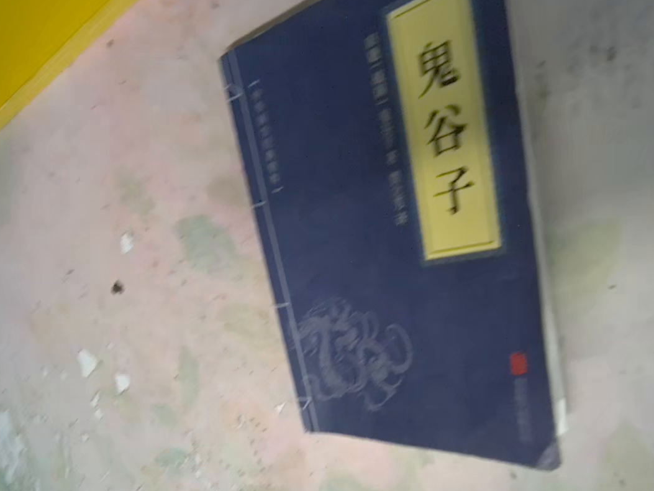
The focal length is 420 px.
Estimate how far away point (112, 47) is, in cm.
24.2
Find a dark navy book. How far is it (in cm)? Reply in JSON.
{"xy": [372, 86], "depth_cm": 17.7}
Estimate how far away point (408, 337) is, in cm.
19.2
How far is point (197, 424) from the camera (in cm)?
27.5
